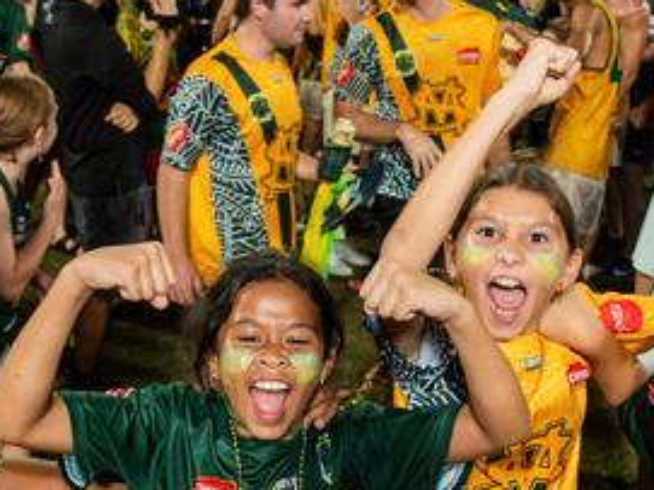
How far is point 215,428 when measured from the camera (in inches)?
91.3

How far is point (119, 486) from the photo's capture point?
95.4 inches

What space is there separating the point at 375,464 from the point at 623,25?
5293 millimetres

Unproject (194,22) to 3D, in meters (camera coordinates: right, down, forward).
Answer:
(-1.12, -1.86, 8.98)

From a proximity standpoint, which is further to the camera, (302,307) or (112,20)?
(112,20)

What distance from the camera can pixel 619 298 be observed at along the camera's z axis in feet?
9.76

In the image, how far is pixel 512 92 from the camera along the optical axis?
100 inches

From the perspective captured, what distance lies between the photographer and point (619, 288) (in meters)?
7.69

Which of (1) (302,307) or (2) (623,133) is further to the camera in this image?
(2) (623,133)

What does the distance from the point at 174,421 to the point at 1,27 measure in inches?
223

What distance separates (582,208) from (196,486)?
482cm

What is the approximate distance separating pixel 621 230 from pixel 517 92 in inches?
237

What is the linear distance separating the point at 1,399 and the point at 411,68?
3.49m

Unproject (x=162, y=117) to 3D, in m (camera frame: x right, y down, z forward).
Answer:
(-0.94, -0.73, 6.14)

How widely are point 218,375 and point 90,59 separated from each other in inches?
137

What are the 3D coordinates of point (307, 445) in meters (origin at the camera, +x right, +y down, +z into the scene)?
(-0.04, 0.44, 2.34)

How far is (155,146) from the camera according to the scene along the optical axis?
5913mm

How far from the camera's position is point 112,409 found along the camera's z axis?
2313 millimetres

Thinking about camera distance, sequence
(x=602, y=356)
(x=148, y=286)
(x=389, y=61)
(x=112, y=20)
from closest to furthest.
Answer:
(x=148, y=286) → (x=602, y=356) → (x=389, y=61) → (x=112, y=20)

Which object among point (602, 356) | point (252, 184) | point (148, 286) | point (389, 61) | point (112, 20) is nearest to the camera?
point (148, 286)

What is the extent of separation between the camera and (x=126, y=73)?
555cm

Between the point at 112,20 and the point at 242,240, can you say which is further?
the point at 112,20

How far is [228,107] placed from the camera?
4.23 m
